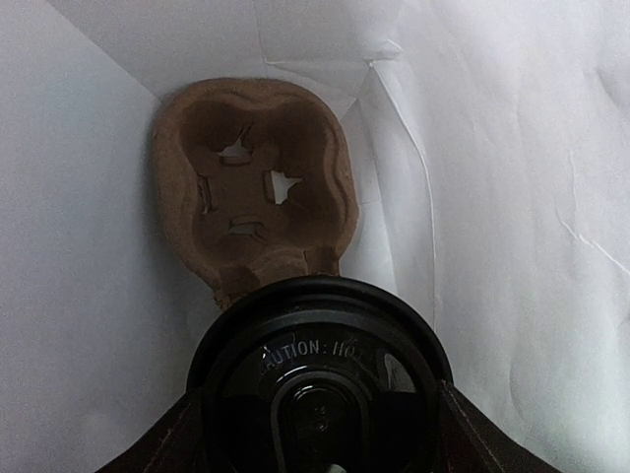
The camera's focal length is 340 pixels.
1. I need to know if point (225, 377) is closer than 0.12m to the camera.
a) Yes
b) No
a
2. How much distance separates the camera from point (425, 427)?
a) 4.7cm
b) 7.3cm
b
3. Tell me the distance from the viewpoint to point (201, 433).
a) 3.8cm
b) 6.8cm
b
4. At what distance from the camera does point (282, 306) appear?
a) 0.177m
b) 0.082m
b
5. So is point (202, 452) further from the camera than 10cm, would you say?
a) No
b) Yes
a
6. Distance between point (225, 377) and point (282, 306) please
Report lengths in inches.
0.9in
